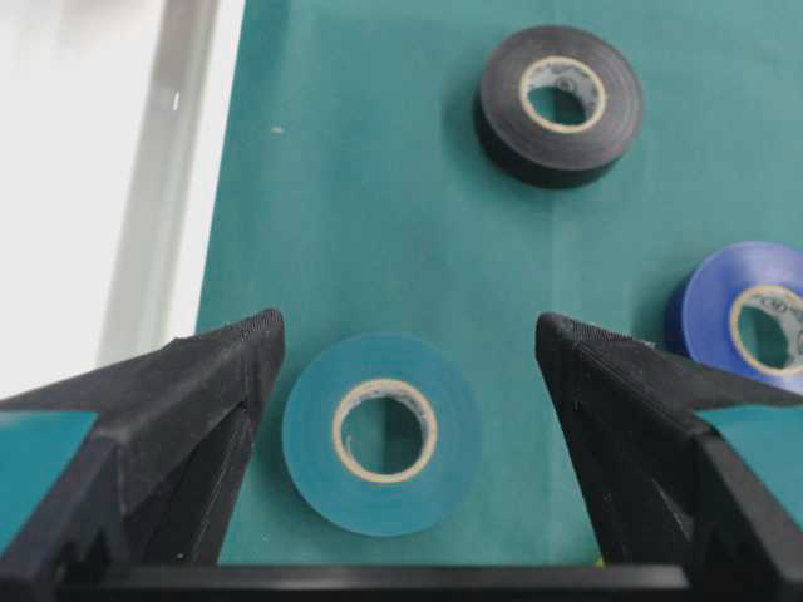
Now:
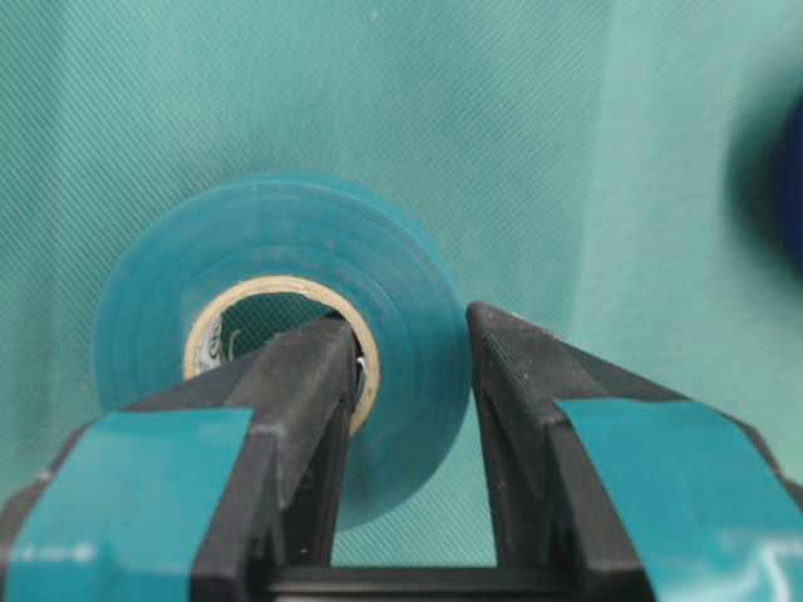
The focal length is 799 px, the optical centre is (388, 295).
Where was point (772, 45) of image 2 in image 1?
[649, 269]
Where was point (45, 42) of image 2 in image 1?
[244, 268]
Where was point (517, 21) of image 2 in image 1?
[502, 258]
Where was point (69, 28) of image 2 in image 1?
[257, 261]
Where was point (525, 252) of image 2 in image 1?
[518, 385]
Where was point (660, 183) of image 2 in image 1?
hidden
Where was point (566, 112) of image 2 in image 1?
[534, 305]
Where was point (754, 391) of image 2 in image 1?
hidden
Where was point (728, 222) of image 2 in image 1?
hidden
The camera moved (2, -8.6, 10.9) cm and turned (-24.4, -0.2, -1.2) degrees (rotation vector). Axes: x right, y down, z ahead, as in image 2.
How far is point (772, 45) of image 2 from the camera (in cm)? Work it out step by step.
Same point in image 1: (649, 269)
Lens distortion: small
With the camera's turn undone = (649, 269) rotated by (24.4, 0.2, 1.2) degrees = (686, -93)
Disparity in y = -93 − 45 = -138 px
Pixels from centre = -93 − 295 = -388 px
Depth = (focal length × move down − pixels from centre × move ahead) / disparity = (799 × (-8.6) − (-388) × 10.9) / (-138) = (-6871.4 − (-4229.2)) / (-138) = -2642.2 / (-138) = 19.1 cm
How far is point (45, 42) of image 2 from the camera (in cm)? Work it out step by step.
Same point in image 1: (244, 268)
Lens distortion: small
With the camera's turn undone = (244, 268) rotated by (24.4, 0.2, 1.2) degrees = (235, -104)
Disparity in x = 235 − 45 = 190 px
Pixels from centre = 235 − 388 = -153 px
Depth = (focal length × move right − pixels from centre × move ahead) / disparity = (799 × 2 − (-153) × 10.9) / 190 = (1598 − (-1667.7)) / 190 = 3265.7 / 190 = 17.2 cm
